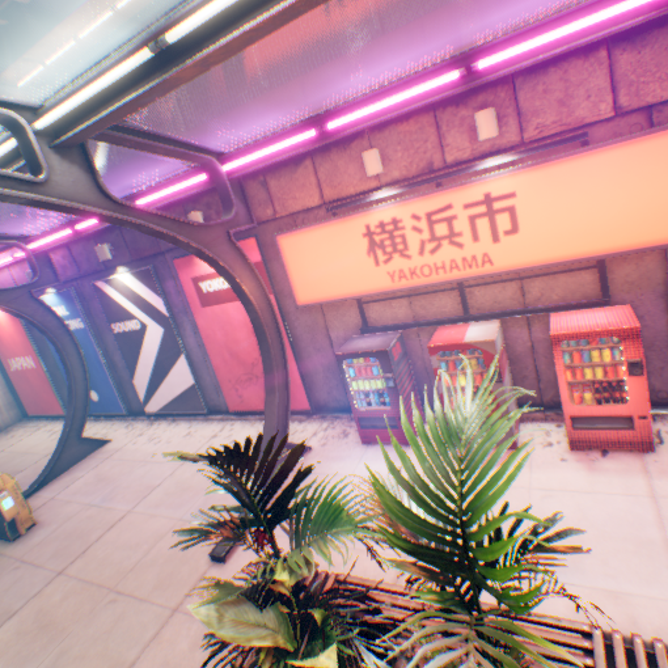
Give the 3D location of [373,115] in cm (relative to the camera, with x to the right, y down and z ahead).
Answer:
(62, -337, 623)

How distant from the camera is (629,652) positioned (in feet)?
12.5

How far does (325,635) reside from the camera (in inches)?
122

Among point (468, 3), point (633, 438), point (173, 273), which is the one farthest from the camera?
point (173, 273)

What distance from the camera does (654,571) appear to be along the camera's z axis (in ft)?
15.9

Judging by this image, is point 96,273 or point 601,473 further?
point 96,273

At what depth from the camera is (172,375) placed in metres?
12.1

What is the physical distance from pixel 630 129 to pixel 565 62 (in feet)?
4.36

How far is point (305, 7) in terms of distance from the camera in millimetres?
3327

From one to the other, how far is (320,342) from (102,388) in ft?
28.3

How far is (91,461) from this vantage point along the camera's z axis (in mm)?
11725

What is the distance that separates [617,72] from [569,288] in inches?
124

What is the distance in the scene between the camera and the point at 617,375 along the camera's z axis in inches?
249

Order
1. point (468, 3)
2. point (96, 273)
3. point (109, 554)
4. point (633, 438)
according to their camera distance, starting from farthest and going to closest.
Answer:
point (96, 273), point (109, 554), point (633, 438), point (468, 3)

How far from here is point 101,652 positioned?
5.91 m

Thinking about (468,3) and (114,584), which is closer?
(468,3)

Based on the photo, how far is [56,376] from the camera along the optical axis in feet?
49.6

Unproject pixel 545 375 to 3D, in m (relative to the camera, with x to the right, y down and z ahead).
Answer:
(3.83, 0.71, 7.70)

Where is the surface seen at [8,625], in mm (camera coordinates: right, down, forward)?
(-5121, 4551, 6862)

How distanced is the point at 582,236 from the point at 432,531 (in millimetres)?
5465

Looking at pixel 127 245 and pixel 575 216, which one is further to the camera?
pixel 127 245

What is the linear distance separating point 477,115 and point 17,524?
11894mm

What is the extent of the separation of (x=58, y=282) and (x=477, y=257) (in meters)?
11.3
